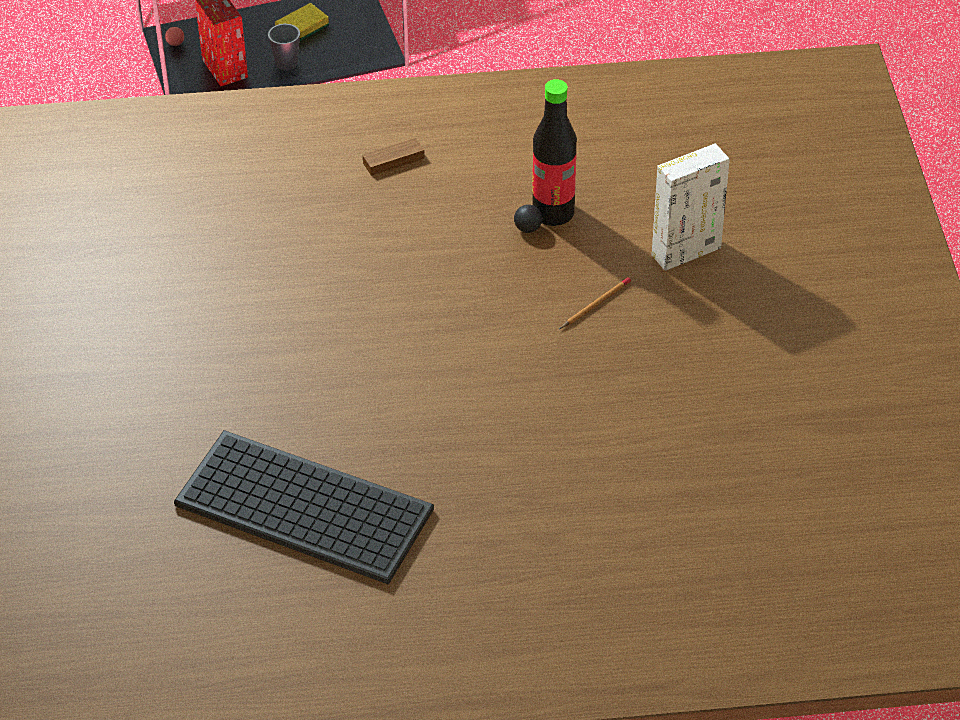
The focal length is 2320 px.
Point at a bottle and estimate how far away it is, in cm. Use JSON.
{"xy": [554, 159], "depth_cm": 317.6}
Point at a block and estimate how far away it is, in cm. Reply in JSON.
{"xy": [393, 156], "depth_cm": 334.5}
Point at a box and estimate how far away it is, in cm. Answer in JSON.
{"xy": [689, 206], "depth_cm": 313.7}
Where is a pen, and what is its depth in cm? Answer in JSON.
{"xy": [596, 302], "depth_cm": 315.7}
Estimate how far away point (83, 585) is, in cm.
284.5
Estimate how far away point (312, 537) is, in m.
2.872
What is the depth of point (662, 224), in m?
3.157
